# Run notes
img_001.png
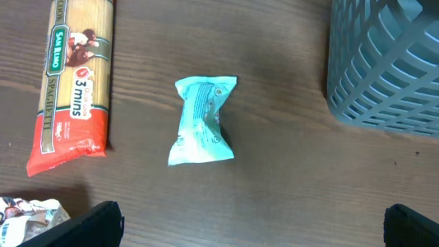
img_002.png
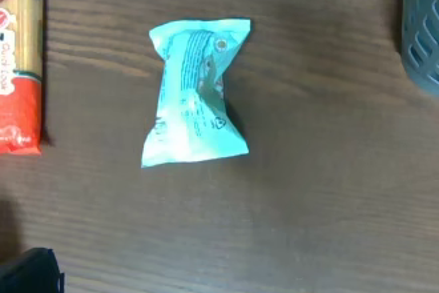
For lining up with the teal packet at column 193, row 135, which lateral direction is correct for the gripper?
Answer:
left
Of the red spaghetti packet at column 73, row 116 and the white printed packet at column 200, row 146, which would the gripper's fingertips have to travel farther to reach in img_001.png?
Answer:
the red spaghetti packet
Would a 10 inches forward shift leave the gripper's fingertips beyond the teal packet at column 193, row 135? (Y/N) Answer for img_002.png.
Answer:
Y
